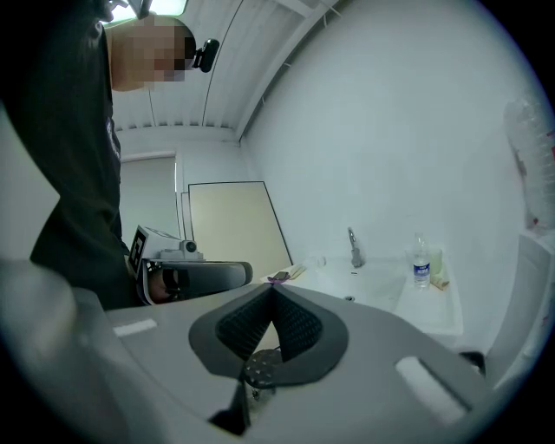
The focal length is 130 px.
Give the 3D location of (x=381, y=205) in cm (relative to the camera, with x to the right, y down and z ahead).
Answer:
(61.9, -8.5, 63.6)

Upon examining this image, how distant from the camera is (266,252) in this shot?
133.7 centimetres

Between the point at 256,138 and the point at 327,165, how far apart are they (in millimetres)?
1298

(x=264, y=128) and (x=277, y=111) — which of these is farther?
(x=264, y=128)

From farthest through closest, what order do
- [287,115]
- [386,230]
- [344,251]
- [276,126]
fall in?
[276,126], [287,115], [344,251], [386,230]

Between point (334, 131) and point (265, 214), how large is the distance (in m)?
1.06

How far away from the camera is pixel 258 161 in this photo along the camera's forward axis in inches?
67.58

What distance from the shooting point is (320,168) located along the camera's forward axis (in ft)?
3.15

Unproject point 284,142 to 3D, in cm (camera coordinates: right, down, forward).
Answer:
(9.9, -82.2, 125.8)

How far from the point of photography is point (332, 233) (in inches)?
37.33

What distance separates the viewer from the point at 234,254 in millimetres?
1204

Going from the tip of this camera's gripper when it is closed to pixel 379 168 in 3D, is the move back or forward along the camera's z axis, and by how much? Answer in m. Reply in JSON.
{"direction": "forward", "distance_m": 0.502}

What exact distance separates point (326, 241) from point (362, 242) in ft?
0.95

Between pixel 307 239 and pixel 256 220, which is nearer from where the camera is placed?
pixel 307 239

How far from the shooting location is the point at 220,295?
79mm

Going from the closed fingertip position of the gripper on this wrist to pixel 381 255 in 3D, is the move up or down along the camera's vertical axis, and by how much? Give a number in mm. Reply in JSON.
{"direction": "down", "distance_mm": 160}

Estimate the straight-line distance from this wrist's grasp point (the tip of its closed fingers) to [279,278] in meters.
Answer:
0.87

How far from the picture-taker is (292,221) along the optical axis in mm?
1315

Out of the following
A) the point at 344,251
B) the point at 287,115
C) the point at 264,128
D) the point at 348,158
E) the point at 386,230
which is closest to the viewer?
the point at 386,230

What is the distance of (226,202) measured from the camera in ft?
4.49

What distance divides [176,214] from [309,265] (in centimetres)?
176.3

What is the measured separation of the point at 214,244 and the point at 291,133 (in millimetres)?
1311

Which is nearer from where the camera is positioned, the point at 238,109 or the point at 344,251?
the point at 344,251

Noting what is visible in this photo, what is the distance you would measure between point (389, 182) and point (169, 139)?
259.9cm

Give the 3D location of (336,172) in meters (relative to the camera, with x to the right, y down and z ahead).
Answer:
(0.440, -0.347, 0.856)

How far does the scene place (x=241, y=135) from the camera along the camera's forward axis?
6.397 ft

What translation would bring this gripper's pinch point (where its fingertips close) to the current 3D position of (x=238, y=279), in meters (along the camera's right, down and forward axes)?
(-0.027, 0.002, 0.008)
